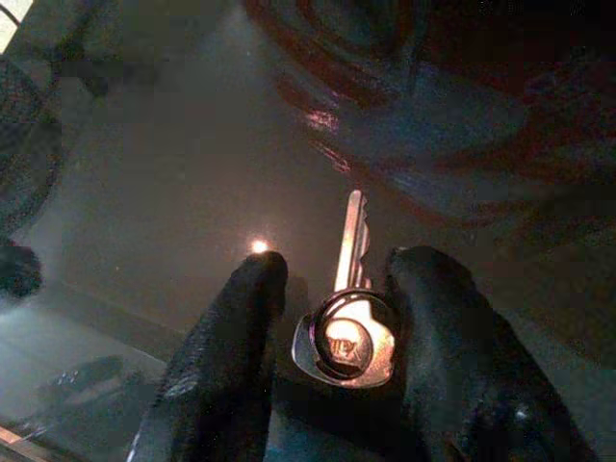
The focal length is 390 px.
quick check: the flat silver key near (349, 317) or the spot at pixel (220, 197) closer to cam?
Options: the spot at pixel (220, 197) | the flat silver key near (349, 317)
the flat silver key near (349, 317)
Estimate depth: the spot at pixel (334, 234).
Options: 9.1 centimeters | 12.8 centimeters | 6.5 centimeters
12.8 centimeters
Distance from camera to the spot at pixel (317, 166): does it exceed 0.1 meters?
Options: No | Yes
Yes
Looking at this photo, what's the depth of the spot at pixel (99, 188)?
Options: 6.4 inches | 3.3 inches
6.4 inches
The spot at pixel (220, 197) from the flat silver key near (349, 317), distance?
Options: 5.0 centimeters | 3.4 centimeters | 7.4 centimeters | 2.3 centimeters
7.4 centimeters
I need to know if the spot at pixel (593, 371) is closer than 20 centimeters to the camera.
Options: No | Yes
Yes
